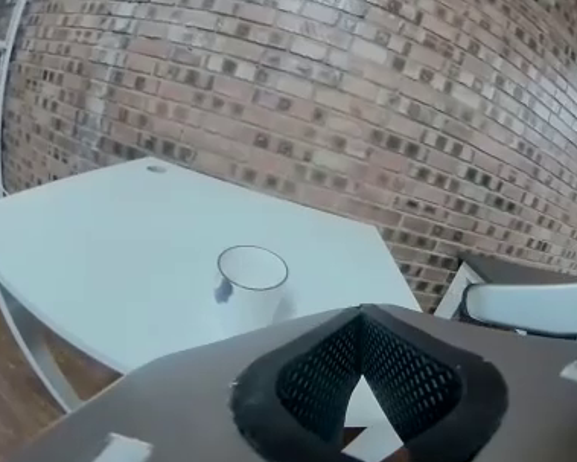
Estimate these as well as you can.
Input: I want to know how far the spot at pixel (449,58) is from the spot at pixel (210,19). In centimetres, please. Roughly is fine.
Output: 78 cm
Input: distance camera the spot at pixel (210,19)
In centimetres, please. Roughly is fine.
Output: 54 cm
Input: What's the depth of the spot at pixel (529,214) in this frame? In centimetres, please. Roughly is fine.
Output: 64 cm
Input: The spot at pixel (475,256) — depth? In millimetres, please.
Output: 726 mm
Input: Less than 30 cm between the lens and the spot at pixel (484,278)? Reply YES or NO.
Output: NO
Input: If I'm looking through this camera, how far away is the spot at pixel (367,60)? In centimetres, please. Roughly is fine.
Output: 53 cm
